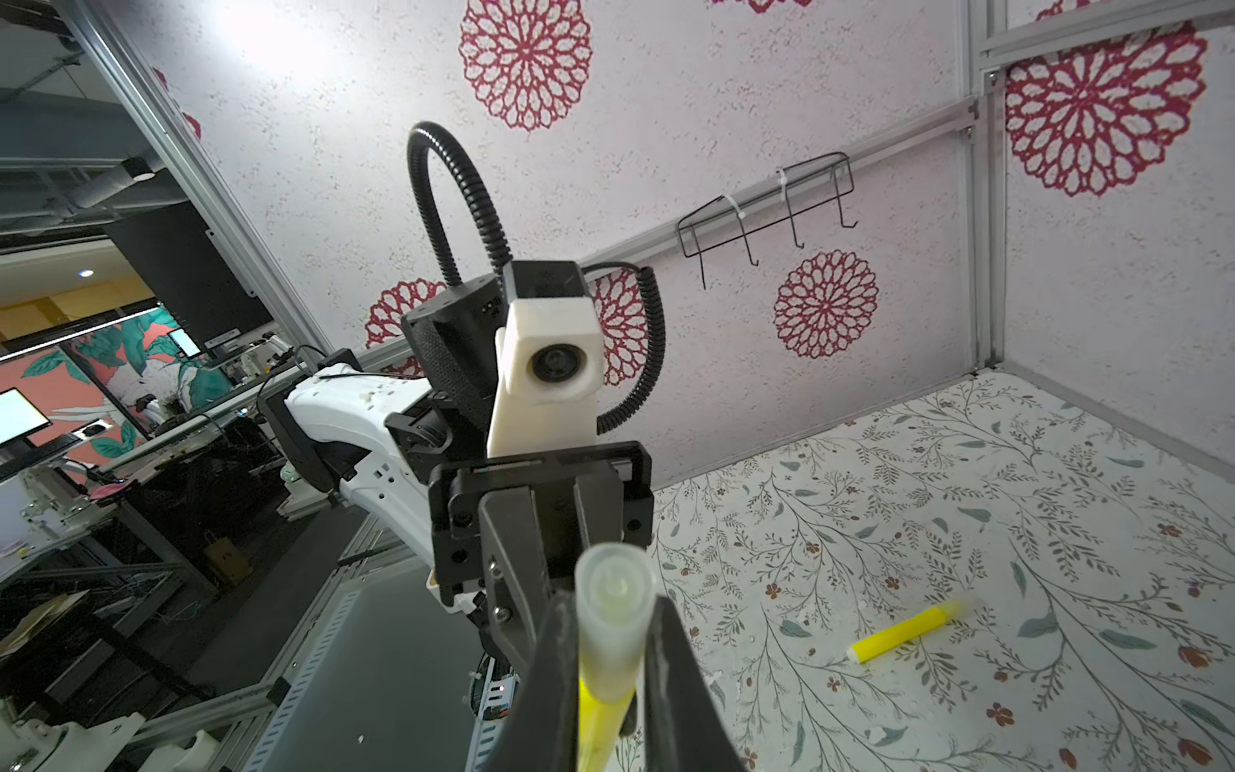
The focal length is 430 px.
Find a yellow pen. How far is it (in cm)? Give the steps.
Position in the image: (962, 604)
Edges: (848, 657), (975, 598)
Size in pixels = sqrt((975 - 848)^2 + (657 - 598)^2) = 140 px
True size ≈ 14.1 cm
Depth = focal length * true size / size in pixels = 430 * 14.1 / 140 = 43.3 cm
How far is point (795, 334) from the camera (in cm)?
72.5
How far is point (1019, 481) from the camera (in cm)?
51.3
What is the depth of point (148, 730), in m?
0.706
